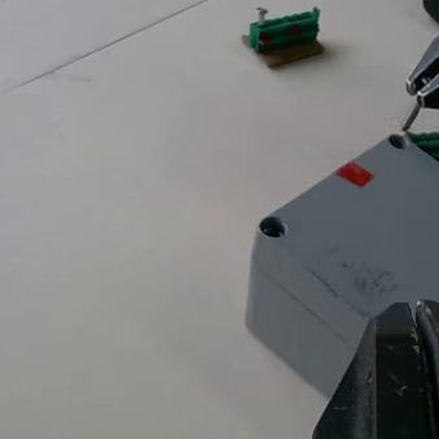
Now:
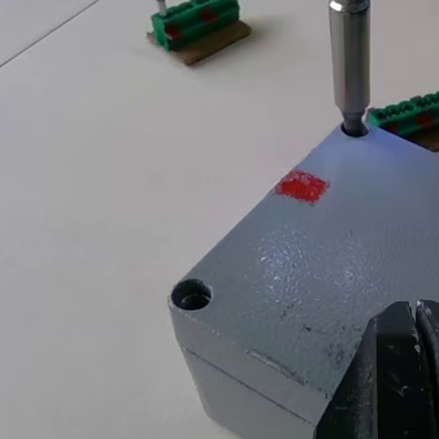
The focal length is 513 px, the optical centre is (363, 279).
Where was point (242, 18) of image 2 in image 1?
[318, 39]
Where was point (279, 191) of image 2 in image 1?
[339, 174]
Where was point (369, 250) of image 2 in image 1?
[393, 223]
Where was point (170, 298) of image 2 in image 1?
[258, 226]
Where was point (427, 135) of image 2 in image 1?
out of view
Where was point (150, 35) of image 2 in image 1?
[244, 38]
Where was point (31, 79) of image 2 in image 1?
[149, 53]
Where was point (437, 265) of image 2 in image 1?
[436, 243]
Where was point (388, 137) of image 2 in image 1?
[423, 154]
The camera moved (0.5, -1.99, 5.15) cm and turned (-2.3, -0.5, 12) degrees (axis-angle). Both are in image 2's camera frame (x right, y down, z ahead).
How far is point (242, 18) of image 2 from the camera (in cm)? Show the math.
Match in image 1: (318, 39)
Lens distortion: small
With the camera's turn undone = (318, 39) rotated by (2.3, 0.5, -12) degrees = (270, 28)
Disparity in x = 270 - 242 = 28 px
Pixels from centre = 270 - 363 = -93 px
Depth = (focal length * move right - pixels from centre * move ahead) / disparity = (513 * 0.5 - (-93) * 5.15) / 28 = (256.5 - (-478.95)) / 28 = 735.45 / 28 = 26.3 cm
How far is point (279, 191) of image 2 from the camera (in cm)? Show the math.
Match in image 1: (339, 174)
Lens distortion: small
With the camera's turn undone = (339, 174) rotated by (2.3, 0.5, -12) degrees = (320, 159)
Disparity in x = 320 - 279 = 41 px
Pixels from centre = 320 - 363 = -43 px
Depth = (focal length * move right - pixels from centre * move ahead) / disparity = (513 * 0.5 - (-43) * 5.15) / 41 = (256.5 - (-221.45)) / 41 = 477.95 / 41 = 11.7 cm
